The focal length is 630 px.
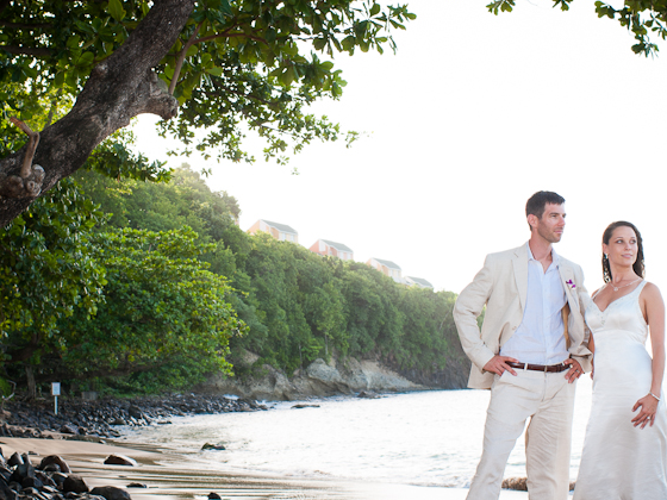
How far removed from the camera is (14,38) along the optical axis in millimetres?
7865

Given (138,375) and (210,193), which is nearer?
(138,375)

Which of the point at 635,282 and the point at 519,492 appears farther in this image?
the point at 519,492

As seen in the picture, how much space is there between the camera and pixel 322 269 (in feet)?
239

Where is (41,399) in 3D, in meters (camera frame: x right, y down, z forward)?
(-12.47, 6.40, 27.26)

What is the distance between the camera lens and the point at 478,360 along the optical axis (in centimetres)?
409

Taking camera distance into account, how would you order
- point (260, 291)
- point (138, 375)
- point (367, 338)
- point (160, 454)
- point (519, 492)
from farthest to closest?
point (367, 338), point (260, 291), point (138, 375), point (160, 454), point (519, 492)

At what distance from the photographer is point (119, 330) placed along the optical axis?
19.8 metres

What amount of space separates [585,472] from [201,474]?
8223 mm

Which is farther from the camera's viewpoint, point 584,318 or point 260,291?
point 260,291

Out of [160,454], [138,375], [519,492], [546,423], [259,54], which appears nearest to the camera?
[546,423]

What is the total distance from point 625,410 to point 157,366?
88.5 ft

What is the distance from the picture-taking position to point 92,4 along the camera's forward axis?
23.6 feet

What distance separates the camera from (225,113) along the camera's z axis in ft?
29.6

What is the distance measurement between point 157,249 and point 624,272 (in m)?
19.0

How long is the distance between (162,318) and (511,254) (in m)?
16.7

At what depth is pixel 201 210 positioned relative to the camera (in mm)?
56772

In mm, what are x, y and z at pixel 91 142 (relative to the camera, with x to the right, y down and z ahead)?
(-1667, -740, 4432)

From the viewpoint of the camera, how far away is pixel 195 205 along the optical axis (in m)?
56.7

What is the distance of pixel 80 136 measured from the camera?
438 centimetres

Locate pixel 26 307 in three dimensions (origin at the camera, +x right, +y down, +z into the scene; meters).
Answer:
(-4.81, 0.91, 10.08)

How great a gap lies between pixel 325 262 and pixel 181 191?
961 inches

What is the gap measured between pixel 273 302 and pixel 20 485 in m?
53.1
